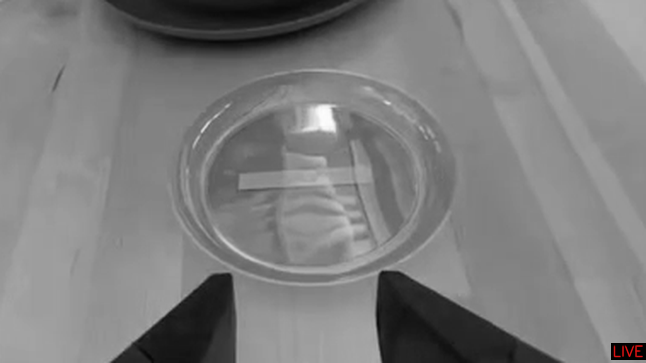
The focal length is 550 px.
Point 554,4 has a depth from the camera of forty-three centimetres.
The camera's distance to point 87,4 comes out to forty-five centimetres.
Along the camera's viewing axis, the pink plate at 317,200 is thirty-one centimetres out.
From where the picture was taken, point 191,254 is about twenty-eight centimetres away.
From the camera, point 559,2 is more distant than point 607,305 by sixteen centimetres.
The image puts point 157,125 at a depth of thirty-five centimetres.
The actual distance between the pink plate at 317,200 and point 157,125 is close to twelve centimetres.
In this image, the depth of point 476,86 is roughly thirty-seven centimetres.
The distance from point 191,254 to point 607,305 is twenty centimetres.
